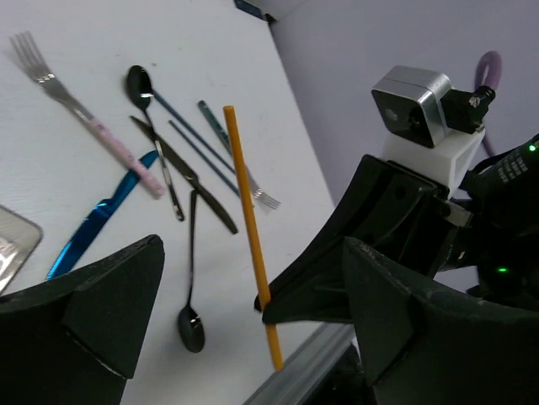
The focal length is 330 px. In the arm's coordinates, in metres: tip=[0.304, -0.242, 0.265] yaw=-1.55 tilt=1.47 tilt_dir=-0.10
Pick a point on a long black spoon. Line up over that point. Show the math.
Long black spoon: pixel (189, 324)
Going straight down, the gripper lands at: (43, 316)
Gap right in the picture ≈ 0.145 m
Gap up in the picture ≈ 0.013 m (measured in the arm's xy plane; from this camera angle, the point appears below the landing spot)
Picture right, in the arm's axes = (cos(yaw), sin(yaw)) = (cos(-1.55), sin(-1.55)) = (0.021, -1.000)
Picture up, in the arm's axes = (-sin(yaw), cos(yaw)) = (1.000, 0.021)
Move = gap right * picture right + gap up * picture up = 0.145 * (0.021, -1.000) + 0.013 * (1.000, 0.021) = (0.016, -0.145) m
Goal = tip + move = (0.304, -0.242) + (0.016, -0.145) = (0.320, -0.387) m
Length of the move = sqrt(0.016^2 + (-0.145)^2) = 0.146 m
Lined up already (within 0.02 m)? 0.146 >= 0.02, so no
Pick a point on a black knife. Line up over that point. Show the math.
Black knife: pixel (188, 173)
Going straight down, the gripper lands at: (43, 316)
Gap right in the picture ≈ 0.116 m
Gap up in the picture ≈ 0.212 m
Picture right, in the arm's axes = (cos(yaw), sin(yaw)) = (cos(-1.55), sin(-1.55)) = (0.021, -1.000)
Picture up, in the arm's axes = (-sin(yaw), cos(yaw)) = (1.000, 0.021)
Move = gap right * picture right + gap up * picture up = 0.116 * (0.021, -1.000) + 0.212 * (1.000, 0.021) = (0.214, -0.112) m
Goal = tip + move = (0.304, -0.242) + (0.214, -0.112) = (0.518, -0.354) m
Length of the move = sqrt(0.214^2 + (-0.112)^2) = 0.242 m
Lined up already (within 0.02 m)? 0.242 >= 0.02, so no
